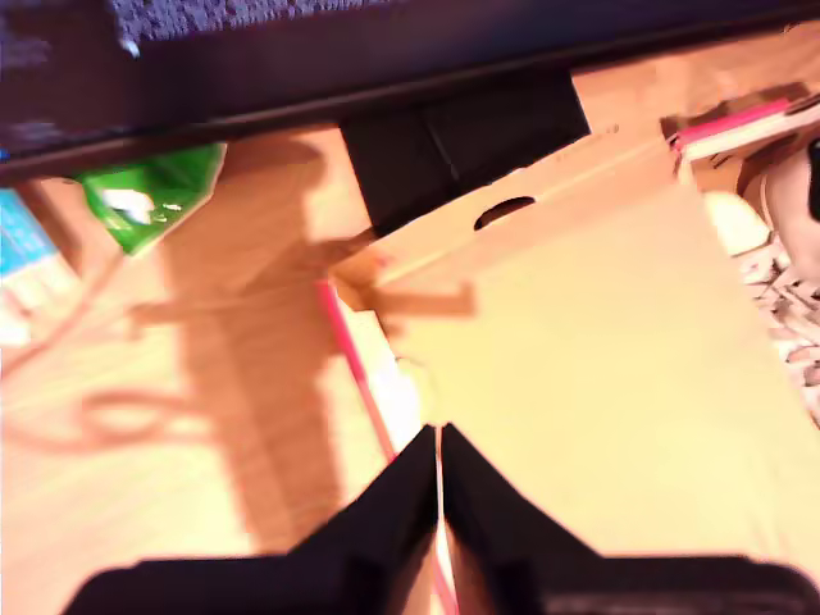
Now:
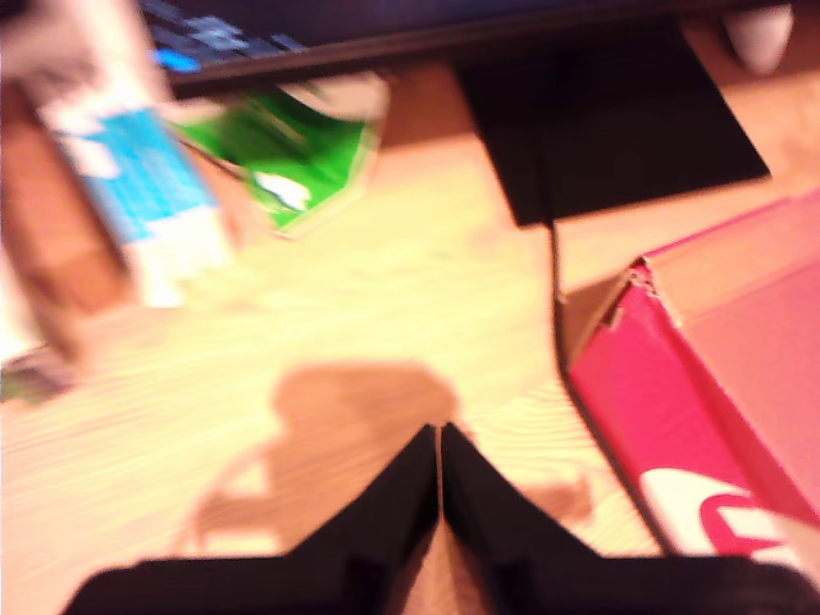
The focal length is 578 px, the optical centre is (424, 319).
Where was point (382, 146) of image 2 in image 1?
hidden
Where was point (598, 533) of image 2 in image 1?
hidden
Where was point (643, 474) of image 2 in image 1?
hidden
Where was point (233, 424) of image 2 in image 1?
[105, 460]
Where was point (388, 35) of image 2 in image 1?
[218, 109]
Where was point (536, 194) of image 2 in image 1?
[393, 197]
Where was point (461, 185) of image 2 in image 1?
[319, 183]
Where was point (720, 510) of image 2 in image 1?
hidden
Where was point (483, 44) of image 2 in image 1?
[325, 101]
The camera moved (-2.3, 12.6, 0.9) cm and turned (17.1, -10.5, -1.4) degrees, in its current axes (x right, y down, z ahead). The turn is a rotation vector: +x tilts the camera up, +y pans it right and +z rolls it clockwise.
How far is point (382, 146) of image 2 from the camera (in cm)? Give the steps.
Same point in image 1: hidden, so can't triangulate
Depth ≈ 43.3 cm
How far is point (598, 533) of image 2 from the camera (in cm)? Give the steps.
Same point in image 1: hidden, so can't triangulate
Depth ≈ 30.5 cm
